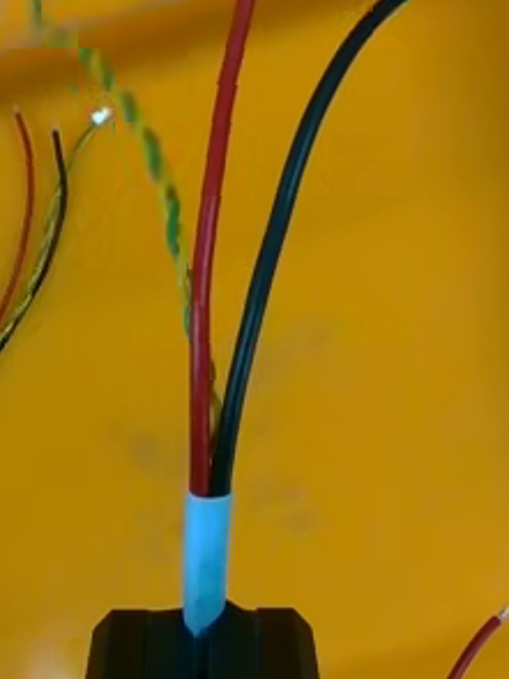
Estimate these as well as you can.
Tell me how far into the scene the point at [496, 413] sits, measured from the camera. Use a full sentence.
In this image, the depth of the point at [496, 413] is roughly 31 cm.

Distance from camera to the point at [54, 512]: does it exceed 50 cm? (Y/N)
N.

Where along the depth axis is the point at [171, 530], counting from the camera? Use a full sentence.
The point at [171, 530] is at a depth of 31 cm.

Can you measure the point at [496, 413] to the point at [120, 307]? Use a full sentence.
The distance of the point at [496, 413] from the point at [120, 307] is about 13 cm.

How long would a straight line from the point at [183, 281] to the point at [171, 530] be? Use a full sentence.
The actual distance between the point at [183, 281] and the point at [171, 530] is close to 9 cm.

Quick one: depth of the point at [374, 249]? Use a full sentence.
From where the picture was taken, the point at [374, 249] is about 29 cm away.

